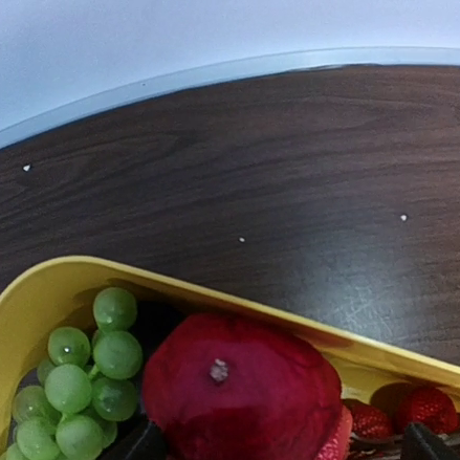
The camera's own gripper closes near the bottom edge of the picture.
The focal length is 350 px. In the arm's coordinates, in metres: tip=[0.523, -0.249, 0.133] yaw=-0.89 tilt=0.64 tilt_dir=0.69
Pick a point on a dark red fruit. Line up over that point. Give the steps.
Dark red fruit: at (241, 394)
Where the gripper would land: (282, 443)
Offset right in the image ≈ -0.011 m
Offset up in the image ≈ 0.015 m
Image right, in the arm's axes = (cos(yaw), sin(yaw)) = (cos(-0.89), sin(-0.89)) = (0.629, -0.777)
Image up, in the arm's axes = (-sin(yaw), cos(yaw)) = (0.777, 0.629)
Move = offset right × image right + offset up × image up = -0.011 × (0.629, -0.777) + 0.015 × (0.777, 0.629) = (0.005, 0.018) m
New position = tip + move = (0.523, -0.249) + (0.005, 0.018) = (0.528, -0.231) m
Distance to move = √(0.005² + 0.018²) = 0.019 m
Lined up before the move (within 0.02 m)? 0.019 < 0.02, so yes
